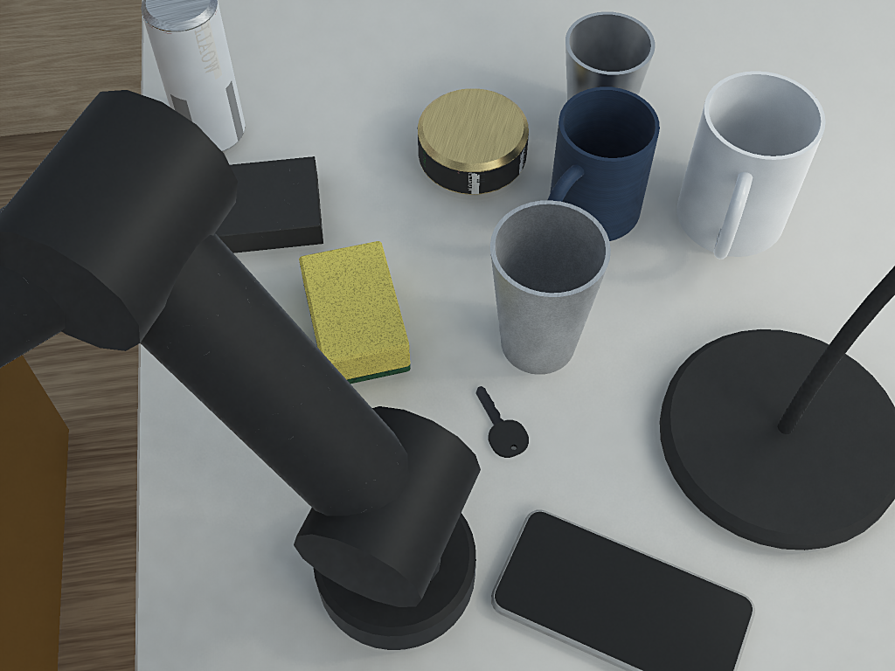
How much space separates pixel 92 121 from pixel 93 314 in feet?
0.260

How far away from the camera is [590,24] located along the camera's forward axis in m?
0.841

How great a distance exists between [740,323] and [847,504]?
154 millimetres

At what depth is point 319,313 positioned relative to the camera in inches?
29.73

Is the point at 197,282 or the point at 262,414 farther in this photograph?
the point at 262,414

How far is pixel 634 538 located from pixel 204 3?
466mm

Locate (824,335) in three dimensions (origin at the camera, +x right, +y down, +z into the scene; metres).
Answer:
(0.266, 0.000, 0.786)

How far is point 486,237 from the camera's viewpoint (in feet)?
2.734

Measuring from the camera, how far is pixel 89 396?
1.737 metres

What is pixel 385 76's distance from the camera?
923 millimetres

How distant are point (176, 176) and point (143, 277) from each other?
4.4cm

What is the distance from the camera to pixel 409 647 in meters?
0.663

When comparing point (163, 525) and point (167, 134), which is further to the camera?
point (163, 525)

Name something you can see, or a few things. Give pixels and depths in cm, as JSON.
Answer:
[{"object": "key", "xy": [503, 430], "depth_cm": 74.3}, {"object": "can", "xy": [473, 141], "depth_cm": 83.8}]

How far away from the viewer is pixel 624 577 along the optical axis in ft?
2.240

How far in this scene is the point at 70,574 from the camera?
5.191ft

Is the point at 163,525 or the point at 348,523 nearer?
the point at 348,523

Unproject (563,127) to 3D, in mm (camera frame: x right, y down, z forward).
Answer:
(80, -144, 770)
